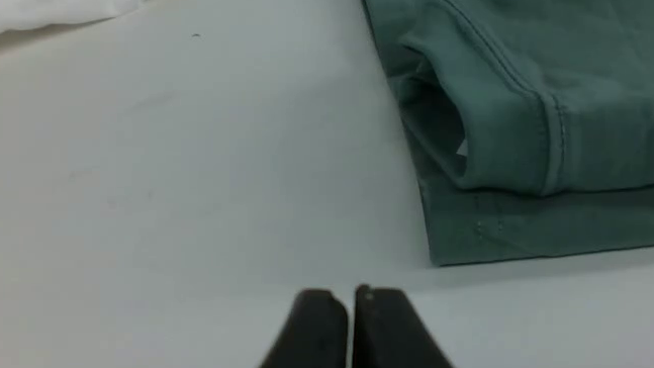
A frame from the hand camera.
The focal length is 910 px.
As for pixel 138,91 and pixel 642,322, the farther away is pixel 138,91.
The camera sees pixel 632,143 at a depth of 27.0 cm.
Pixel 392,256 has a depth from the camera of 30.1 cm.
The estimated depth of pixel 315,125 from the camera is 35.4 cm.
